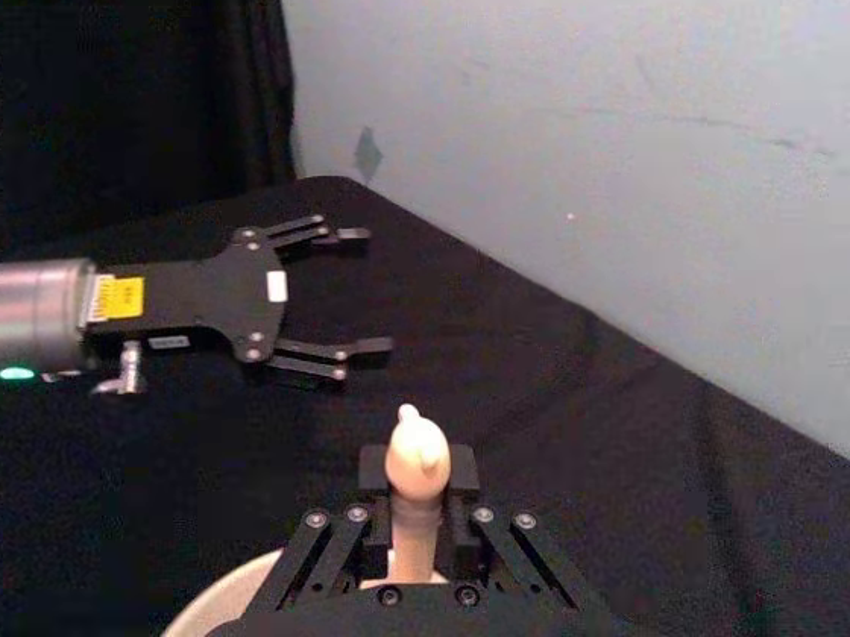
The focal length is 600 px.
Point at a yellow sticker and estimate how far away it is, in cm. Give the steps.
Pixel: (120, 296)
Edges: (94, 298), (143, 298)
Span in the image = 143 - 94 = 49 px
Real span ≈ 2.3 cm
Distance = focal length × real span / span in the image = 600 × 2.3 / 49 = 28.2 cm
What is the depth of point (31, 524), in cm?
34.0
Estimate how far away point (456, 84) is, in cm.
57.9
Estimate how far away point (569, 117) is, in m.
0.473
